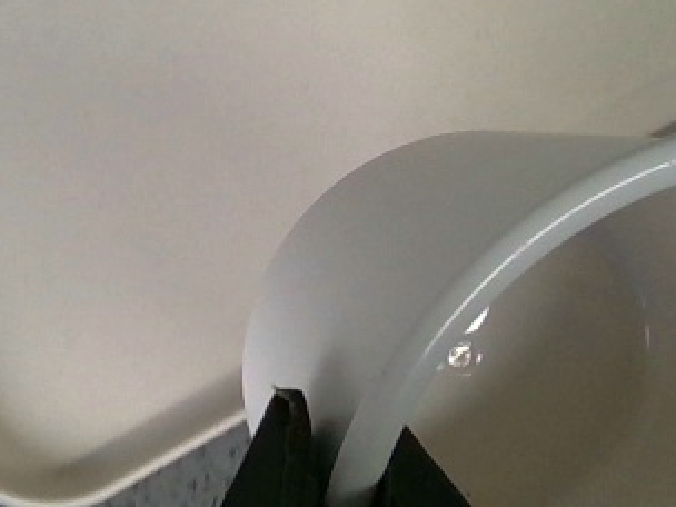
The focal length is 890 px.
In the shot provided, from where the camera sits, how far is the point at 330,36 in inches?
9.92

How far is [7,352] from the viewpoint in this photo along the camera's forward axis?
236 millimetres

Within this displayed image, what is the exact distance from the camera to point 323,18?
0.252 m

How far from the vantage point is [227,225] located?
0.245 meters

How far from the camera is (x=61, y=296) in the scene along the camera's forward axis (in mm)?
239

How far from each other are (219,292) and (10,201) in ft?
0.209

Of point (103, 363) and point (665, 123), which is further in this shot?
point (665, 123)

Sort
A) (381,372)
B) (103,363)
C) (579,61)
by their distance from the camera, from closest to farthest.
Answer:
(381,372)
(103,363)
(579,61)

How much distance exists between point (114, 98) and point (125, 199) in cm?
2.9

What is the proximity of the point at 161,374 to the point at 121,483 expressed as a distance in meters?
0.031

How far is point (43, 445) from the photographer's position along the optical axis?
234 millimetres

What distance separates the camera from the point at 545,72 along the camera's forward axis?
258mm

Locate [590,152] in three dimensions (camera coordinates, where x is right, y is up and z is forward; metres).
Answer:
(0.024, 0.010, 0.089)

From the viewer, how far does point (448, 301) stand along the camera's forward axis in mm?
79

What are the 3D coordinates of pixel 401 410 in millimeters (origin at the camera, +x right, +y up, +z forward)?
(5, -14, 81)

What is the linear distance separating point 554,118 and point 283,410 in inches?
7.22

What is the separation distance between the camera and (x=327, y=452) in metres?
0.086

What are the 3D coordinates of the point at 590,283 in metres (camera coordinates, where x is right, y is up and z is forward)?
(0.048, -0.006, 0.177)

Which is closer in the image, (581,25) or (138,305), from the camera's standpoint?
(138,305)

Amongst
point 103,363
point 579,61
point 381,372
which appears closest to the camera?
point 381,372

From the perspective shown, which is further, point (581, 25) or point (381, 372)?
point (581, 25)

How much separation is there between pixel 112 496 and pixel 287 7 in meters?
0.145

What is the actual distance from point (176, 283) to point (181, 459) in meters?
0.048
